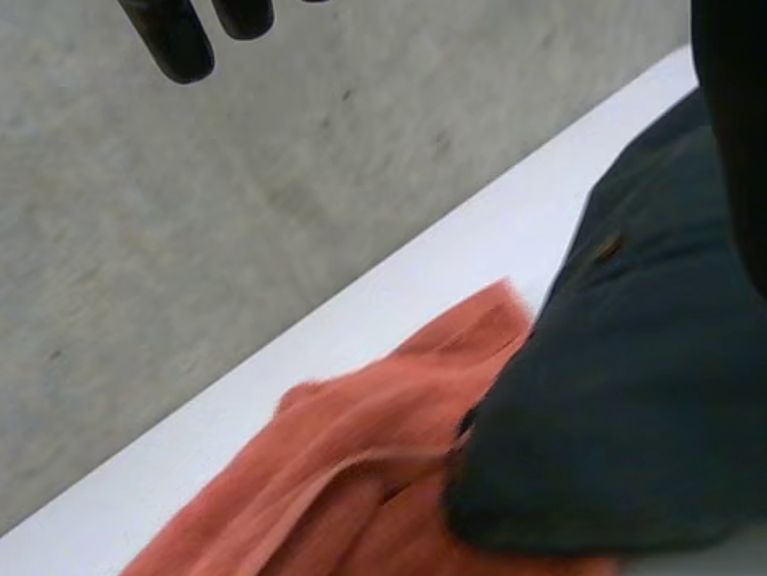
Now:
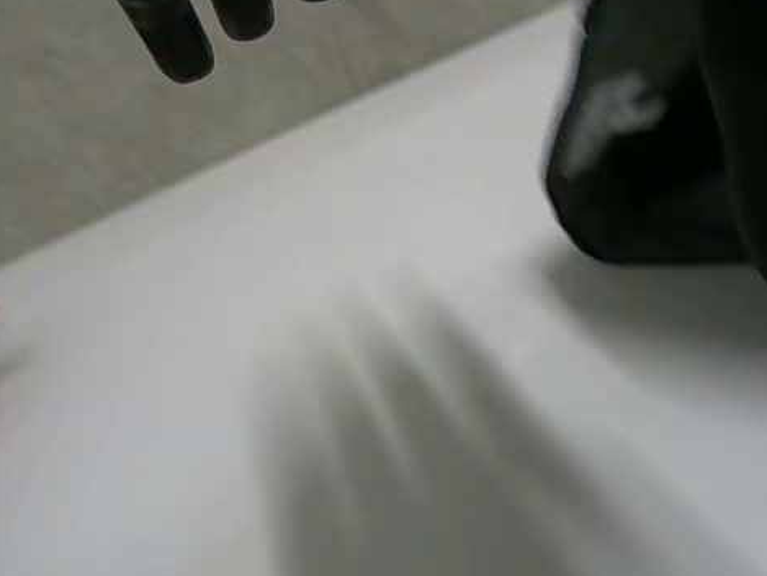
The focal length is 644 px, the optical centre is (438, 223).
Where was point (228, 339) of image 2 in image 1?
out of view
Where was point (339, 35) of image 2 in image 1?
[277, 247]
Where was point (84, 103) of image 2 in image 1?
out of view
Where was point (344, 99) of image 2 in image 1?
[292, 317]
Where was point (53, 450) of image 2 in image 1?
out of view
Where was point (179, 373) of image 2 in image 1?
out of view
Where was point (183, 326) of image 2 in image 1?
out of view
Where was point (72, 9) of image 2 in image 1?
out of view
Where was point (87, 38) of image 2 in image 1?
out of view
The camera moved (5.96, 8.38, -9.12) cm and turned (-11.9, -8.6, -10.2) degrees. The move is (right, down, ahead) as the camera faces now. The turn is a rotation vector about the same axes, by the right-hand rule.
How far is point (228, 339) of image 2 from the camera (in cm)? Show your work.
Match in image 1: out of view, so can't triangulate
Depth by eye ≈ 35.5 cm
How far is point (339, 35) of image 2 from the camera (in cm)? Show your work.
Match in image 1: (277, 247)
Lens distortion: small
With the camera's turn undone = (277, 247) rotated by (11.9, 8.6, 10.2) degrees = (385, 93)
Shift in y = 93 − 35 = 58 px
Pixels from centre = 93 − 223 = -130 px
Depth = (focal length × move down − pixels from centre × move ahead) ÷ shift = (644 × 8.38 − (-130) × (-9.12)) ÷ 58 = (5396.72 − 1185.6) ÷ 58 = 4211.12 ÷ 58 = 72.6 cm
